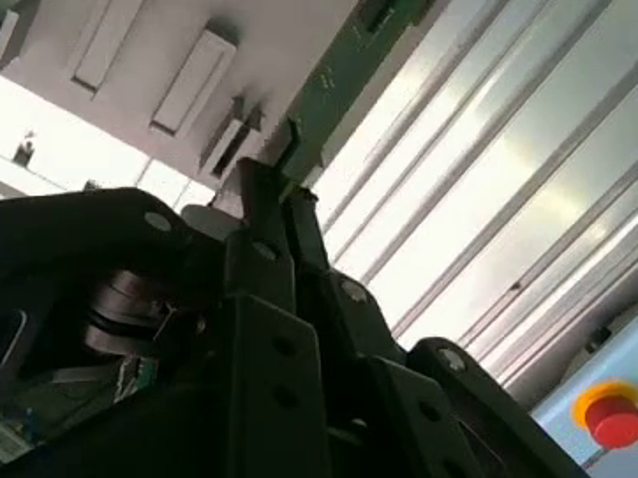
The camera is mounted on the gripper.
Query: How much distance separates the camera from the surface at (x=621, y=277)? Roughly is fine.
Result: It's about 42 cm away.
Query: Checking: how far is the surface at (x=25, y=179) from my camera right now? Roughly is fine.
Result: Roughly 36 cm from the viewpoint.
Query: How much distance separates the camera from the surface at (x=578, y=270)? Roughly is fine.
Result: 42 cm.
